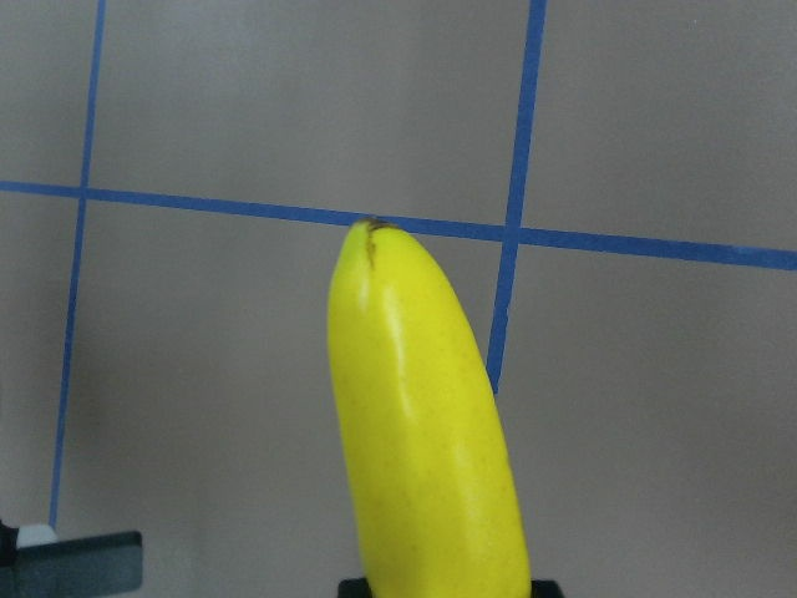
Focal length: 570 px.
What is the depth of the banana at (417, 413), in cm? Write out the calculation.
True span ≈ 4.0 cm
Opposite edges: (340, 426), (494, 401)
Span in the image = √((494 - 340)² + (426 - 401)²) = 156 px
Depth = focal length × true span / span in the image = 570 × 4.0 / 156 = 14.6 cm
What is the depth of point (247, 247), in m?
0.447
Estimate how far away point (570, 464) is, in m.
0.345
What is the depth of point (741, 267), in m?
0.307
